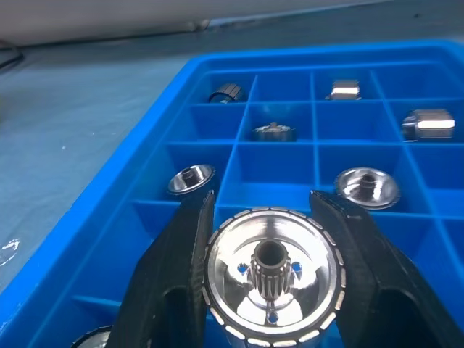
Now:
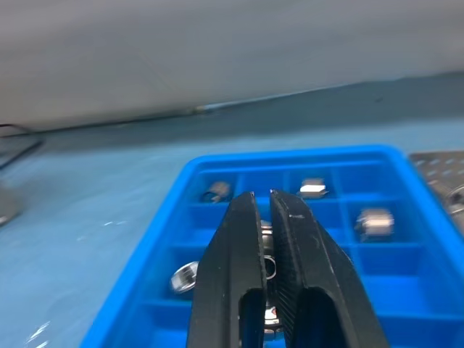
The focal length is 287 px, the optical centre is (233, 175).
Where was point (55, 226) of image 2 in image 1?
[37, 135]
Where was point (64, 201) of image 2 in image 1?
[48, 111]
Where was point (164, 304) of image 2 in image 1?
[160, 203]
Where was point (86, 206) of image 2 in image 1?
[73, 116]
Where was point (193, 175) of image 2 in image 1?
[199, 71]
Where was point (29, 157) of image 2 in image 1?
[10, 70]
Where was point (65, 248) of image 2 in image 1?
[47, 156]
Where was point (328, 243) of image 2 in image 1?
on the gripper
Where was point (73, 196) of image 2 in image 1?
[58, 107]
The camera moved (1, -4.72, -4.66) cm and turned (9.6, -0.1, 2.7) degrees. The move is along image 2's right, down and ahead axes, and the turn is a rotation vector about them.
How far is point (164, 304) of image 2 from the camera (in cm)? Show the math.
Match in image 1: (160, 203)
Lens distortion: small
Corrected for the turn = (160, 203) rotated by (-9.6, 0.1, -2.7) degrees = (161, 256)
Disparity in y = 256 − 304 = -48 px
Pixels from centre = 256 − 175 = 81 px
Depth = (focal length × move down − pixels from centre × move ahead) ÷ disparity = (287 × (-4.72) − 81 × (-4.66)) ÷ (-48) = (-1354.64 − (-377.46)) ÷ (-48) = -977.18 ÷ (-48) = 20.4 cm
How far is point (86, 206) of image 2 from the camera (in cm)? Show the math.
Match in image 1: (73, 116)
Lens distortion: small
Corrected for the turn = (73, 116) rotated by (-9.6, 0.1, -2.7) degrees = (75, 172)
Disparity in y = 172 − 206 = -34 px
Pixels from centre = 172 − 175 = -3 px
Depth = (focal length × move down − pixels from centre × move ahead) ÷ disparity = (287 × (-4.72) − (-3) × (-4.66)) ÷ (-34) = (-1354.64 − 13.98) ÷ (-34) = -1368.62 ÷ (-34) = 40.3 cm
